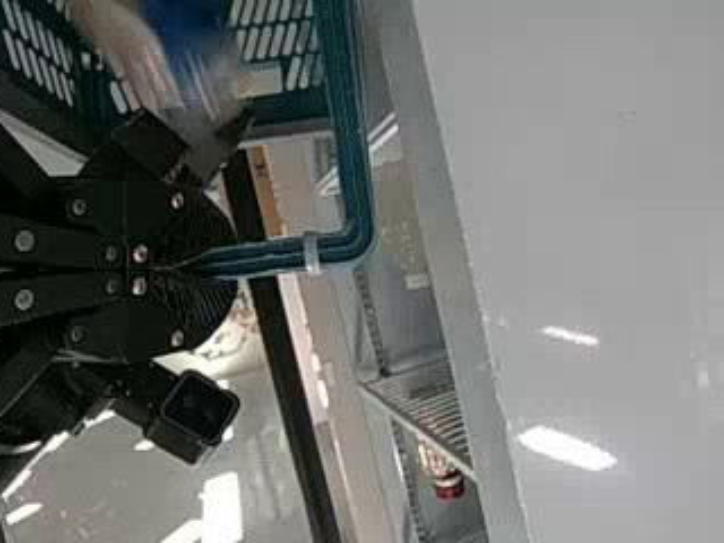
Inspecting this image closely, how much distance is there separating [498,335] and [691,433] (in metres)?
0.122

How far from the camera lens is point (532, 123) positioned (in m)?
0.214

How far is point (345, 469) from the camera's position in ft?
2.379

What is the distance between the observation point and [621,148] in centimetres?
22.3

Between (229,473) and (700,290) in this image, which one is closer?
(700,290)

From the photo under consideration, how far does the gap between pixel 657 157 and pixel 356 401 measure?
574 millimetres

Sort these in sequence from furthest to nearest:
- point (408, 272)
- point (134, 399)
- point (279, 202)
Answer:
point (279, 202) > point (408, 272) > point (134, 399)

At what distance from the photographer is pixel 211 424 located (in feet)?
1.120

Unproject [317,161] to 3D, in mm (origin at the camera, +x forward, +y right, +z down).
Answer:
(738, -64, -164)

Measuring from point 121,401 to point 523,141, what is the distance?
298 mm

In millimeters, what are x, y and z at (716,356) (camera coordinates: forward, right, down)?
(239, 181, 44)

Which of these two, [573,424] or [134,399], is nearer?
[573,424]

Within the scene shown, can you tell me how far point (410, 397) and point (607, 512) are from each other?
1.168 feet

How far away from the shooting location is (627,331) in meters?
0.228

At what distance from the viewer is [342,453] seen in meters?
0.724

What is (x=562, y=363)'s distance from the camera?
0.724ft

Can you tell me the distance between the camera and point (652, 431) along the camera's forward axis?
0.764ft

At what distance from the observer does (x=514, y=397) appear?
0.707 feet

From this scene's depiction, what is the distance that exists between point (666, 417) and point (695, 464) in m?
0.033

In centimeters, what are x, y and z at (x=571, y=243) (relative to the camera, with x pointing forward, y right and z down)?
(22.0, 9.6, -1.3)

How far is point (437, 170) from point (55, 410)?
1.033 ft

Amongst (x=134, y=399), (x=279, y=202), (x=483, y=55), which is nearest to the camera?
(x=483, y=55)

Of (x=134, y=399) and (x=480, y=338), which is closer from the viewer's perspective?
(x=480, y=338)
